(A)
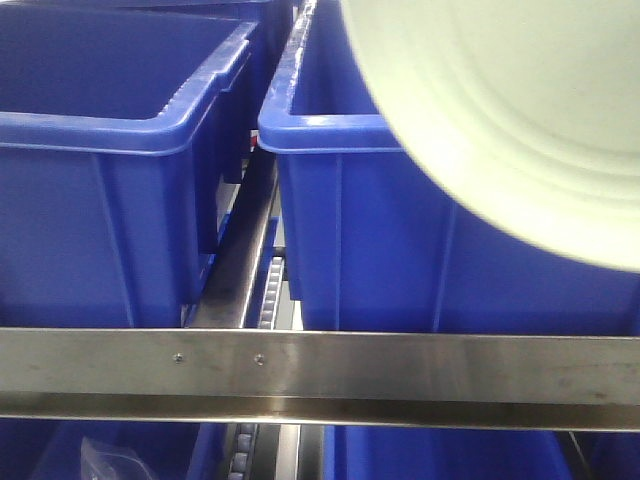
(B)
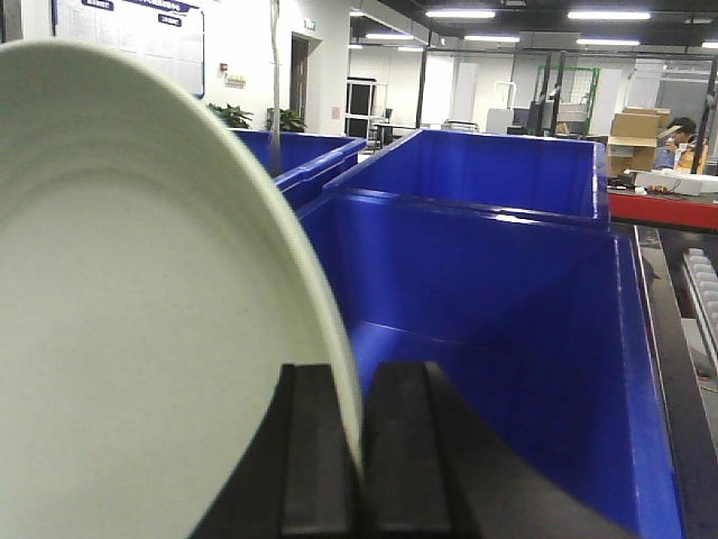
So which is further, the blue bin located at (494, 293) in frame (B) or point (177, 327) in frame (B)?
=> The blue bin located at (494, 293) in frame (B)
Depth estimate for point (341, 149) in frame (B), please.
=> Roughly 80.3 cm
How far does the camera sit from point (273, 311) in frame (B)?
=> Roughly 15.0 cm
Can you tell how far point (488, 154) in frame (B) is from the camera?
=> Roughly 104.8 cm
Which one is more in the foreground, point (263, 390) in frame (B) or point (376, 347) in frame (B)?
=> Point (263, 390) in frame (B)
